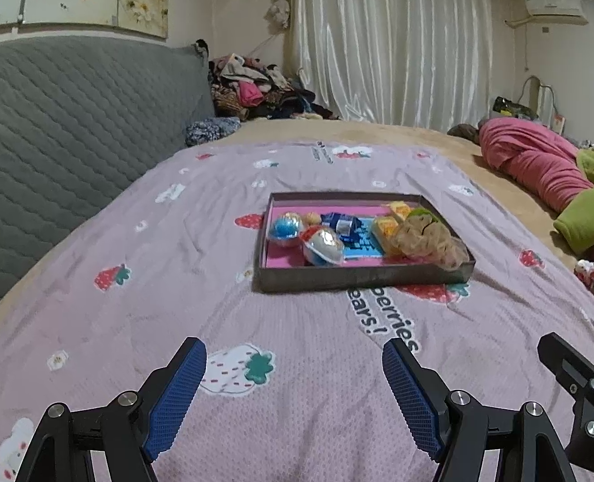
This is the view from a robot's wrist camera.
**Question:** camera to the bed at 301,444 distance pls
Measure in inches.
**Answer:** The depth is 6.8 in.

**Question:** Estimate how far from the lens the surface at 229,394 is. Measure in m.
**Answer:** The surface at 229,394 sits about 0.212 m away.

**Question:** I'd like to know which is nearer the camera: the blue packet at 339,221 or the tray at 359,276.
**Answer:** The tray is the nearer one.

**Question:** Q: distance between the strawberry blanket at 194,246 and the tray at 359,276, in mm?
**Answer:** I'd say 255 mm.

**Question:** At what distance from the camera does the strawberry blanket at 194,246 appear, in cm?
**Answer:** 41.6 cm, roughly.

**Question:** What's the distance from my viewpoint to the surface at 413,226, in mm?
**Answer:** I'd say 355 mm.

